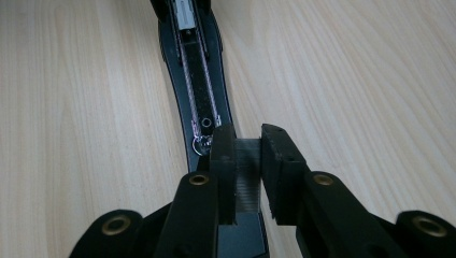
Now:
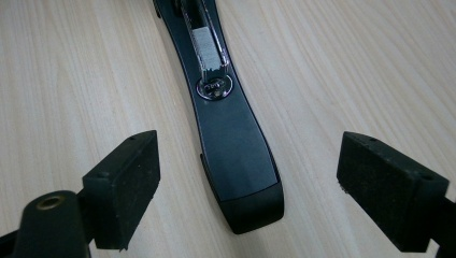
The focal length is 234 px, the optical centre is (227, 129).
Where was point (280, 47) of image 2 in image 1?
[284, 101]
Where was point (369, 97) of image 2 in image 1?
[375, 162]
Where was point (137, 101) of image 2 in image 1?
[134, 148]
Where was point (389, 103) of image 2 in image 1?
[397, 172]
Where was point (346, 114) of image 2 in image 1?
[348, 180]
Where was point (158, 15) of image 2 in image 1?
[164, 60]
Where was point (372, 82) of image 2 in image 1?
[380, 146]
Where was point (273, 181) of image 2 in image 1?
[262, 251]
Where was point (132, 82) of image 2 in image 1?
[132, 127]
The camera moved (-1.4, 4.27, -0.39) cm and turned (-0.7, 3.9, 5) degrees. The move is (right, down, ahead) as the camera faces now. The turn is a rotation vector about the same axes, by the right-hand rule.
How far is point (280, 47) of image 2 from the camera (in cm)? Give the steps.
In image 1: (284, 101)
Lens distortion: small
Corrected for the turn = (284, 101) rotated by (0.7, -3.9, -5) degrees = (265, 94)
Shift in y = 94 - 47 = 47 px
Pixels from centre = 94 - 129 = -35 px
Depth = (focal length * move down - pixels from centre * move ahead) / shift = (234 * 4.27 - (-35) * (-0.39)) / 47 = (999.18 - 13.65) / 47 = 985.53 / 47 = 21.0 cm
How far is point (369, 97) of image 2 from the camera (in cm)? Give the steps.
In image 1: (375, 162)
Lens distortion: small
Corrected for the turn = (375, 162) rotated by (0.7, -3.9, -5) degrees = (355, 146)
Shift in y = 146 - 97 = 49 px
Pixels from centre = 146 - 129 = 17 px
Depth = (focal length * move down - pixels from centre * move ahead) / shift = (234 * 4.27 - 17 * (-0.39)) / 49 = (999.18 - (-6.63)) / 49 = 1005.81 / 49 = 20.5 cm
